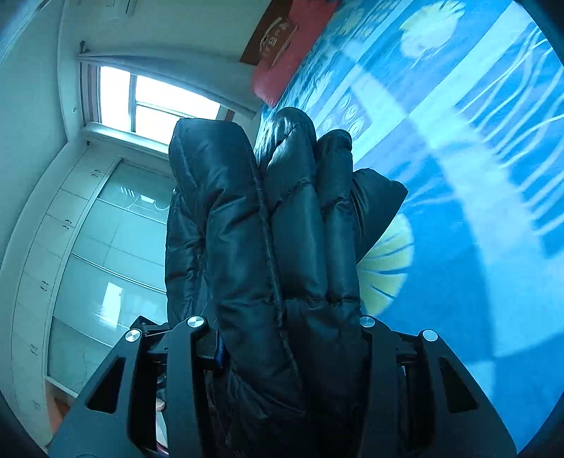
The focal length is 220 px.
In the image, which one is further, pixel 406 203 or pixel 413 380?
pixel 406 203

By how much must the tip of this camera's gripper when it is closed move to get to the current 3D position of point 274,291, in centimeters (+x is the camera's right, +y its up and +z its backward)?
(-0.4, 1.2, 4.7)

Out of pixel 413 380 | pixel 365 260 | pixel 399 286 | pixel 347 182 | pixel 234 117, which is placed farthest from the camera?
pixel 234 117

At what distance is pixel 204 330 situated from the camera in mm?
79

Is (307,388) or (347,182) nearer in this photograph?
(307,388)

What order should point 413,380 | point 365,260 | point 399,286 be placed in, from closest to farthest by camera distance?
point 413,380 < point 399,286 < point 365,260

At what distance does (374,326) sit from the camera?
0.247ft

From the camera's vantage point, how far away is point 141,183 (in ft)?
7.113

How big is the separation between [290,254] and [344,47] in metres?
0.555

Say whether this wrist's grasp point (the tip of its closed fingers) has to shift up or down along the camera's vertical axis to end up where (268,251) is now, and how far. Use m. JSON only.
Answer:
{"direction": "up", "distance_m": 0.027}

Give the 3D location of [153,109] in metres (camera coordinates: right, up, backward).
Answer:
(-1.408, 1.285, -1.787)

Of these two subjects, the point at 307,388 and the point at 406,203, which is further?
the point at 406,203

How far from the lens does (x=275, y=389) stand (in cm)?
6.5

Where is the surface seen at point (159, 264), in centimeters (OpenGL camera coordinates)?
(-125.1, -36.4, -193.6)

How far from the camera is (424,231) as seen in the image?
0.130m

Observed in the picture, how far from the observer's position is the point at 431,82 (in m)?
0.139

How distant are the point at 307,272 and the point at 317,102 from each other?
0.471 meters

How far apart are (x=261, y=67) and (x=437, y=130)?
137.5 centimetres

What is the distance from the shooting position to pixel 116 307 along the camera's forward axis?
153.3cm

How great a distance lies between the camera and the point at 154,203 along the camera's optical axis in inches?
85.56

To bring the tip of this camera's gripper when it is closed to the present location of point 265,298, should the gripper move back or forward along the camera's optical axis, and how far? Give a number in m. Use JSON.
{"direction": "back", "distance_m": 0.049}

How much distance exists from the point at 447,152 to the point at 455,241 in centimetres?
6.9

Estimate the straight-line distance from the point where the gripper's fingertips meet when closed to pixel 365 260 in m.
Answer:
0.085

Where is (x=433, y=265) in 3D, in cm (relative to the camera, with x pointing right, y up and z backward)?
(9.7, -2.4, -11.5)

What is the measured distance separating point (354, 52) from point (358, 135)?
0.248m

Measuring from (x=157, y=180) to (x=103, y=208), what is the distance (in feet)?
2.558

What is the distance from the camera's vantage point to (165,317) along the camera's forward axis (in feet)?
5.789
